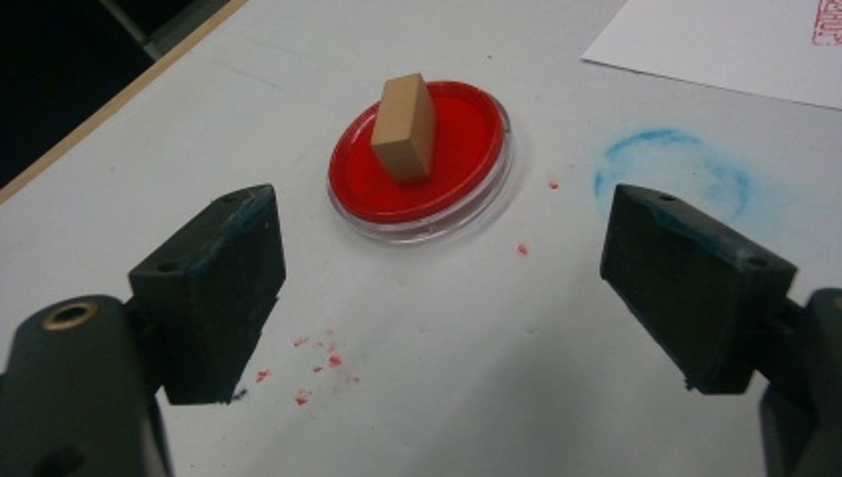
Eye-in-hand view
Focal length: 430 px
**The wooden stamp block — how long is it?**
about 4.1 cm

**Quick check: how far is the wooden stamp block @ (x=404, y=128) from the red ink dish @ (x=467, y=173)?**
about 2.9 cm

